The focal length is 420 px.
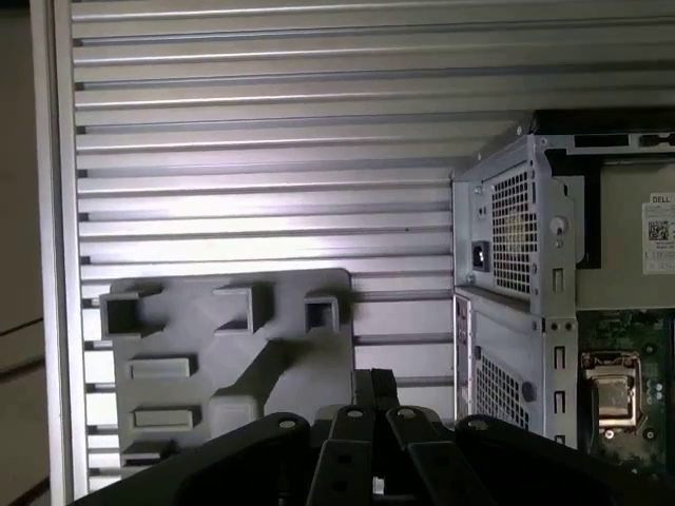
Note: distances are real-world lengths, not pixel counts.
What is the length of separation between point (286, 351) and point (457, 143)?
0.237m

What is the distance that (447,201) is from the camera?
36.8 centimetres

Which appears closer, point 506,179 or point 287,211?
point 506,179

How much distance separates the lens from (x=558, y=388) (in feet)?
0.665

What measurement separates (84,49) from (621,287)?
458 millimetres

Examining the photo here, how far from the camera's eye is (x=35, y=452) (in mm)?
1211

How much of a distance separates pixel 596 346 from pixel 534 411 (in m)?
0.191

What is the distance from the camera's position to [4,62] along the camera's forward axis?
118.3 centimetres

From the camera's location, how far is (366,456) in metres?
0.091

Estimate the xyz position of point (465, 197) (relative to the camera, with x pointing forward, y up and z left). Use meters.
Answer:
(0.357, 0.051, -0.109)

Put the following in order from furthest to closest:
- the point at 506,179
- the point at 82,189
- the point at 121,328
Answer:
the point at 82,189
the point at 121,328
the point at 506,179

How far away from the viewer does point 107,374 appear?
38.1cm

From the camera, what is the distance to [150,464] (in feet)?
1.155

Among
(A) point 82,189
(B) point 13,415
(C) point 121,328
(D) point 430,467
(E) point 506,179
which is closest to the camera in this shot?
(D) point 430,467

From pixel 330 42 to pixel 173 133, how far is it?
6.37 inches

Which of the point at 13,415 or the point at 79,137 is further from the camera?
the point at 13,415

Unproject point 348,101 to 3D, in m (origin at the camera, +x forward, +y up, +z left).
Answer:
(0.367, 0.138, -0.009)

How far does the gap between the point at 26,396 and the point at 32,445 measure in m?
0.144

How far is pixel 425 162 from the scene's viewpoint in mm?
367

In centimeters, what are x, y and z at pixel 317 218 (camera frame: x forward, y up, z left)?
(37.2, 3.5, 1.8)

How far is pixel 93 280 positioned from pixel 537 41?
452 mm

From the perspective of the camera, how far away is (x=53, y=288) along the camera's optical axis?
38.1 centimetres
